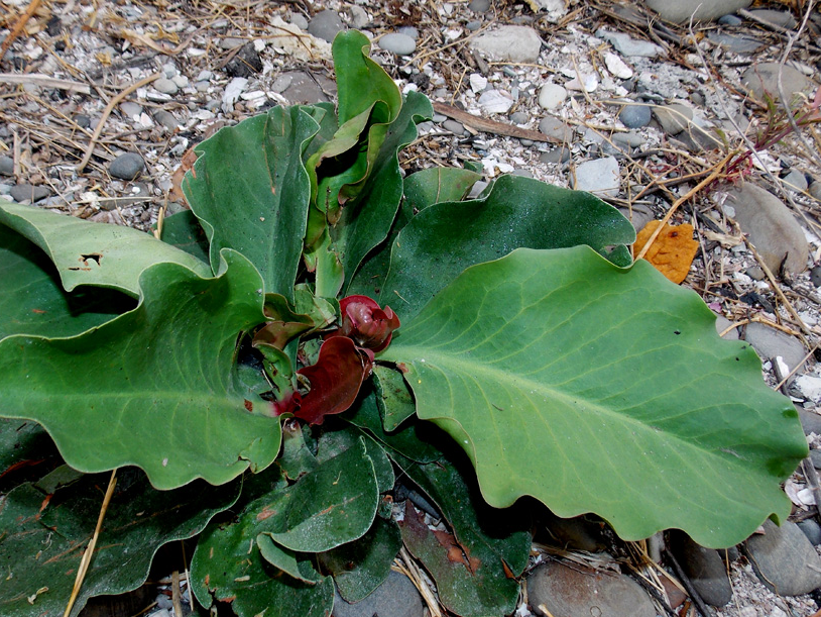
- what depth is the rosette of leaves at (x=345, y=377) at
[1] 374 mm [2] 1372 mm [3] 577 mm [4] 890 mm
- 1
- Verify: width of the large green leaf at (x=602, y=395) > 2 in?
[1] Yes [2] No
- 1
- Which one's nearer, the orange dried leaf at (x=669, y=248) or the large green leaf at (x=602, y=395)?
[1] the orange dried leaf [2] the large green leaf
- 2
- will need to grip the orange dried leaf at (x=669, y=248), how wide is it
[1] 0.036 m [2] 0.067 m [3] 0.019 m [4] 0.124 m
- 1
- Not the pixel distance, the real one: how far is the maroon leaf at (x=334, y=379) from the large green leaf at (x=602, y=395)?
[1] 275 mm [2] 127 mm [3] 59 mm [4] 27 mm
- 2
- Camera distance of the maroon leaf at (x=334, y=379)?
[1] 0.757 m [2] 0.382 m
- 2
